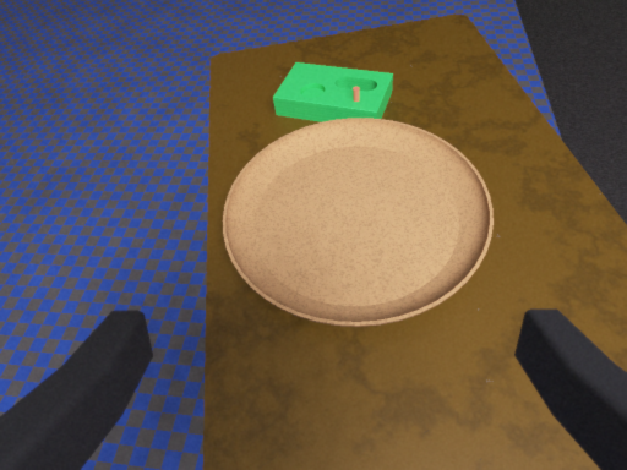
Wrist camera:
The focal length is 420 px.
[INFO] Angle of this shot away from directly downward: 37 deg
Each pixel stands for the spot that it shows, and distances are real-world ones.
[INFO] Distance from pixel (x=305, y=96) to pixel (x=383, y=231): 0.188 m
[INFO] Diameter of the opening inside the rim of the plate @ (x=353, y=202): 0.211 m
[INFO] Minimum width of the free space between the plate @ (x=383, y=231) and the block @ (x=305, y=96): 0.008 m
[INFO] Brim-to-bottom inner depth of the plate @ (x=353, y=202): 0.016 m
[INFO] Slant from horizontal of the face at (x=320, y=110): 89 deg
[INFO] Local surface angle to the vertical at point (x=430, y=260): 90 deg
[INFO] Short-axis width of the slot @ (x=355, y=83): 0.021 m
